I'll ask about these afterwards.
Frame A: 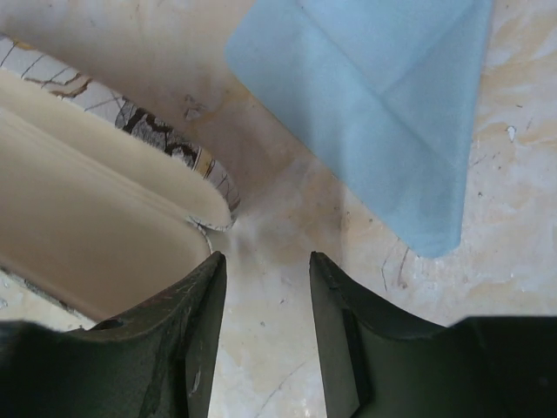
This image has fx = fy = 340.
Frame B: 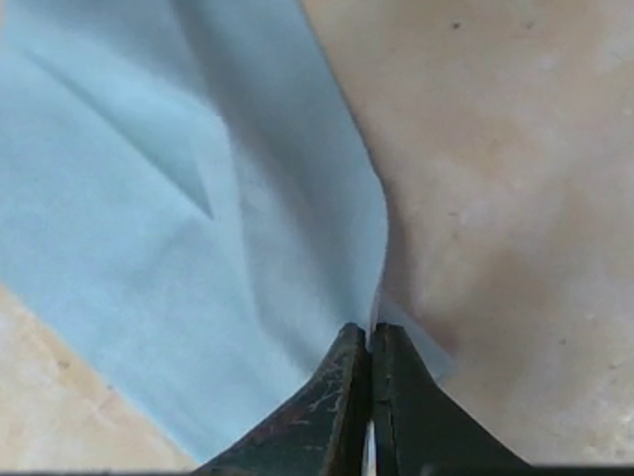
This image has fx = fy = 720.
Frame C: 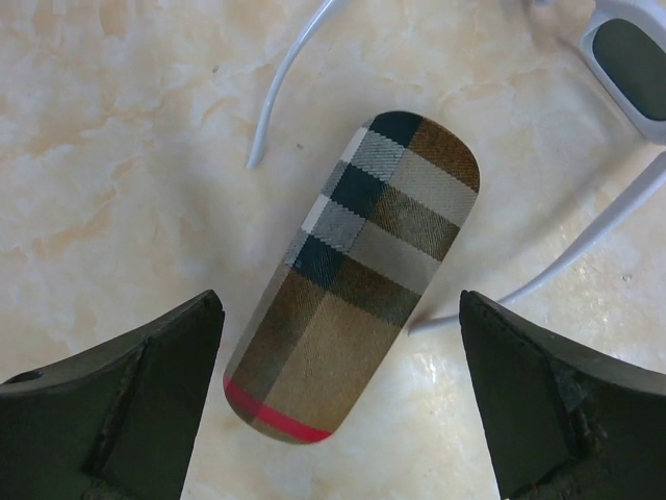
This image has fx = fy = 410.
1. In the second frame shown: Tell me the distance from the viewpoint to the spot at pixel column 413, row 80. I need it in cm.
The spot at pixel column 413, row 80 lies at roughly 16.5 cm from the camera.
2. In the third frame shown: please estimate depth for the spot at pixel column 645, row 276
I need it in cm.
The distance from the camera to the spot at pixel column 645, row 276 comes out to 19.2 cm.
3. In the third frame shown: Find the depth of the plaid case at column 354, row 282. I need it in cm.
The range from the camera to the plaid case at column 354, row 282 is 16.5 cm.
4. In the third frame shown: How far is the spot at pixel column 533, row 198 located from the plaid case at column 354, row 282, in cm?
The actual distance between the spot at pixel column 533, row 198 and the plaid case at column 354, row 282 is close to 9.9 cm.
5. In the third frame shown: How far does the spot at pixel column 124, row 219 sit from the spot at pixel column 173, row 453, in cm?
The 3D distance between the spot at pixel column 173, row 453 and the spot at pixel column 124, row 219 comes to 14.3 cm.
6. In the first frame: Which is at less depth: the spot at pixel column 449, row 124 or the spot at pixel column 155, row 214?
Depth-wise, of the spot at pixel column 449, row 124 and the spot at pixel column 155, row 214, the nearer is the spot at pixel column 449, row 124.
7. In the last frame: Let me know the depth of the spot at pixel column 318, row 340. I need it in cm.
Relative to the camera, the spot at pixel column 318, row 340 sits at a depth of 16.9 cm.
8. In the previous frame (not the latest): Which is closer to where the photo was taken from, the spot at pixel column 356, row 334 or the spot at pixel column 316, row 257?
Of the spot at pixel column 356, row 334 and the spot at pixel column 316, row 257, the one in front from the camera's view is the spot at pixel column 356, row 334.
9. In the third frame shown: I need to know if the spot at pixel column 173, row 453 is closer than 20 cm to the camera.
yep
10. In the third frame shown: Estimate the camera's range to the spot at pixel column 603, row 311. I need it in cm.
The photo places the spot at pixel column 603, row 311 at a depth of 19.5 cm.
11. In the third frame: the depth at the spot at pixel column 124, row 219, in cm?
The spot at pixel column 124, row 219 is at a depth of 21.2 cm.
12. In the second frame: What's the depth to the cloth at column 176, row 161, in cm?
From the look of it, the cloth at column 176, row 161 is 17.9 cm from the camera.
